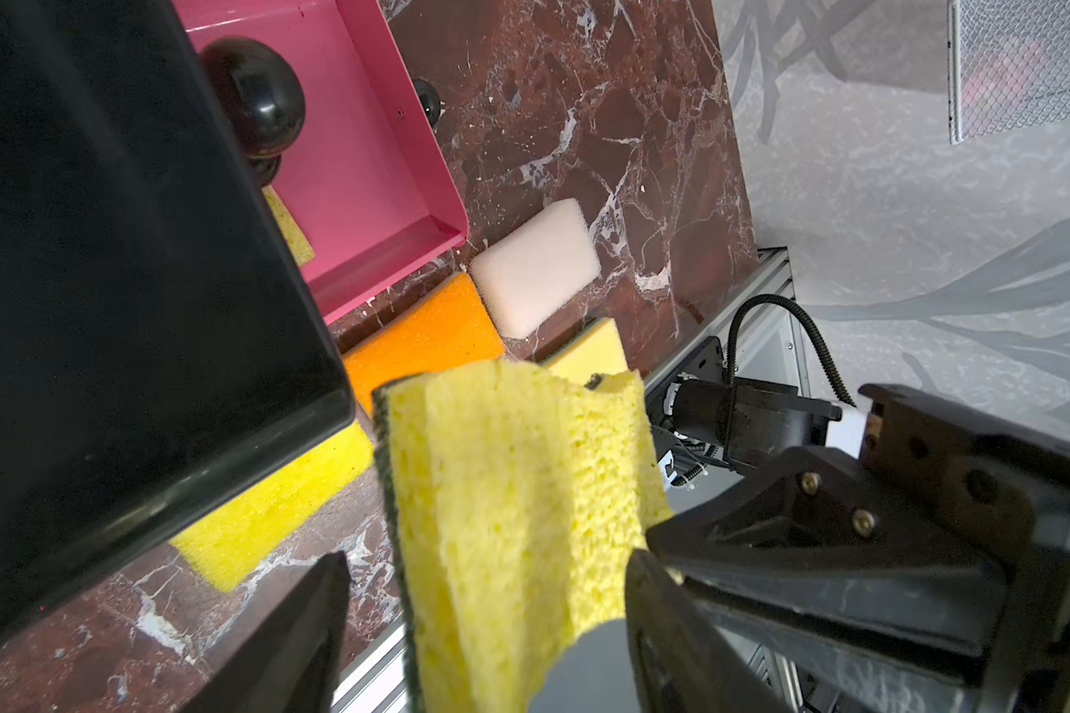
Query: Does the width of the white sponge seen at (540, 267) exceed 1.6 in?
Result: yes
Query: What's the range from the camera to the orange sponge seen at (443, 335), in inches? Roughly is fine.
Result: 12 in
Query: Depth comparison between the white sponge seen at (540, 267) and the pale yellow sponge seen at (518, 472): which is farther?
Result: the white sponge
